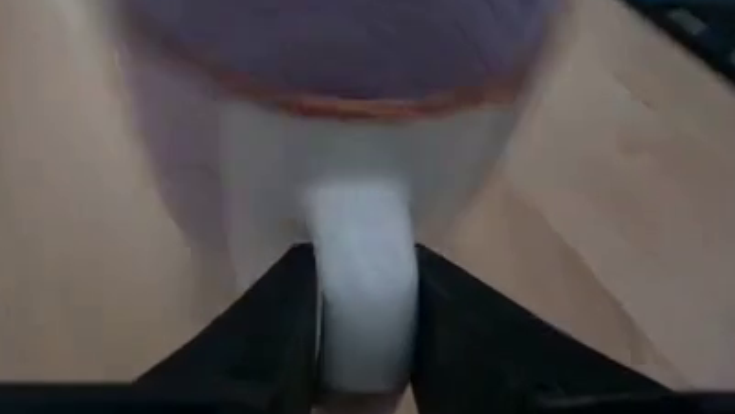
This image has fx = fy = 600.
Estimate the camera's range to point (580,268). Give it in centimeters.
That's 21.2 centimeters.

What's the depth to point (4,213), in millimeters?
Around 176 millimeters.

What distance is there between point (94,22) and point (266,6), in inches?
Roughly 5.1 inches in a straight line.

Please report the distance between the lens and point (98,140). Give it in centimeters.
The depth is 20.2 centimeters.

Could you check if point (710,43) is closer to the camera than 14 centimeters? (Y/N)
N.

